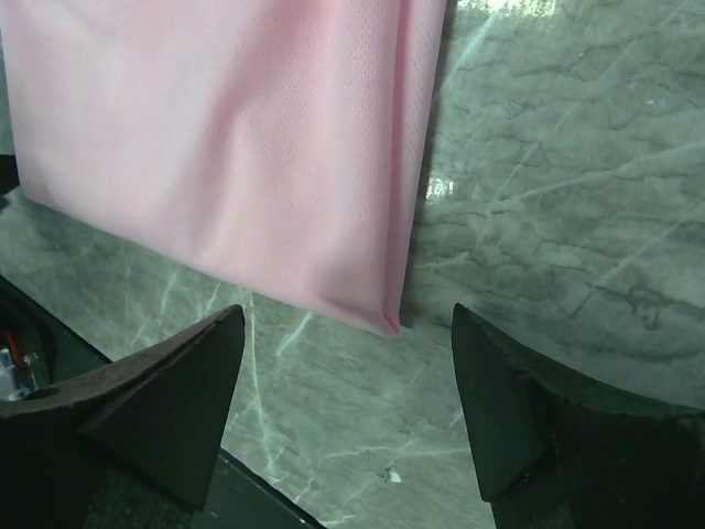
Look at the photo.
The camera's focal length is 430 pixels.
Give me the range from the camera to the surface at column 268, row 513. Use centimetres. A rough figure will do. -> Approximately 28 cm.
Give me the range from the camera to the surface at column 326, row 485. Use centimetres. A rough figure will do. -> Approximately 24 cm.
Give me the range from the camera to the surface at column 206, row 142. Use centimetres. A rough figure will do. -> Approximately 17 cm.
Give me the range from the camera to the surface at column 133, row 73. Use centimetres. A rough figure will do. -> Approximately 19 cm.
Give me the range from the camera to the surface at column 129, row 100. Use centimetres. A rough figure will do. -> Approximately 19 cm.
